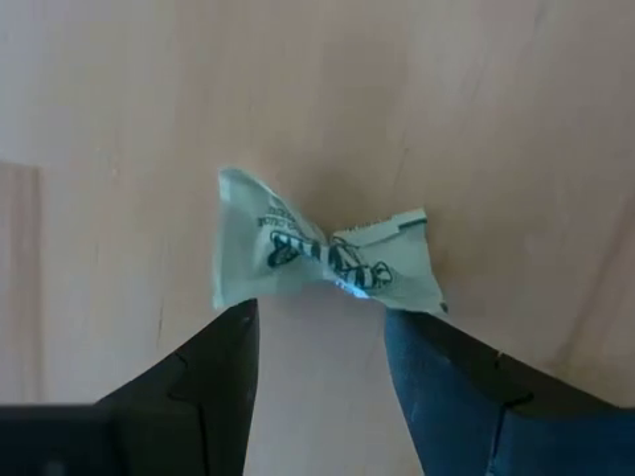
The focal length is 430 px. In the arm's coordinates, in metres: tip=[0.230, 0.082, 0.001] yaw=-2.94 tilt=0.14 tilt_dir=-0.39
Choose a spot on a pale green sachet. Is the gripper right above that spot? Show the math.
Pale green sachet: pixel (278, 255)
Spot straight below the gripper: (324, 312)
Offset right in the image: about -0.011 m
Offset up in the image: about 0.017 m
Image right, in the arm's axes = (cos(yaw), sin(yaw)) = (cos(-2.94), sin(-2.94)) = (-0.980, -0.200)
Image up, in the arm's axes = (-sin(yaw), cos(yaw)) = (0.200, -0.980)
Move = offset right * image right + offset up * image up = -0.011 * (-0.980, -0.200) + 0.017 * (0.200, -0.980) = (0.014, -0.014) m
Target = tip + move = (0.230, 0.082) + (0.014, -0.014) = (0.244, 0.068) m
Length of the move = sqrt(0.014^2 + (-0.014)^2) = 0.01980 m
Lined up (within 0.02 m)? 0.01980 < 0.02, so yes
